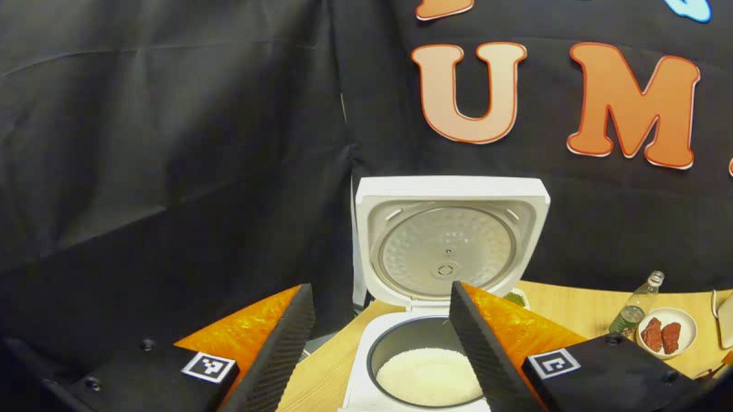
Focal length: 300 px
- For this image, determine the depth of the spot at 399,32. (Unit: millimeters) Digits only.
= 762
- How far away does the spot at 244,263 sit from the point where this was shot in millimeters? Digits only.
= 770
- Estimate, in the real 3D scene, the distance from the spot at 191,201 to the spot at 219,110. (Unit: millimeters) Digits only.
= 260
